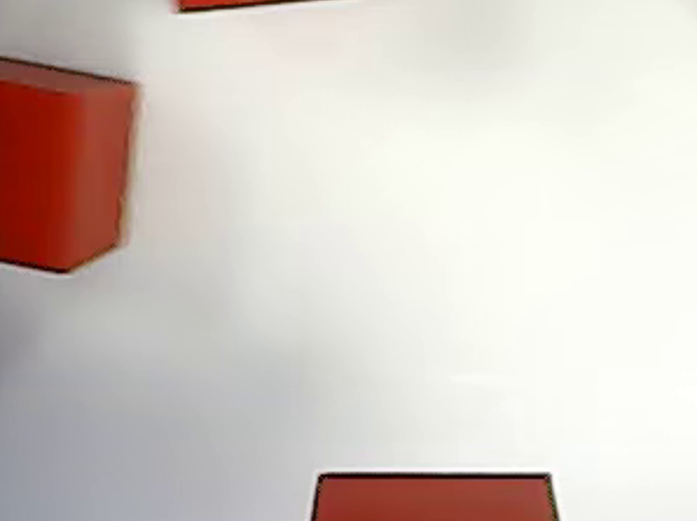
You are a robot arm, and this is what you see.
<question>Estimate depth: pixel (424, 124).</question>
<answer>17.4 cm</answer>
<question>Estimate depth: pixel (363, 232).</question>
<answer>17.7 cm</answer>
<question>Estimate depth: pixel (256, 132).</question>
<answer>17.7 cm</answer>
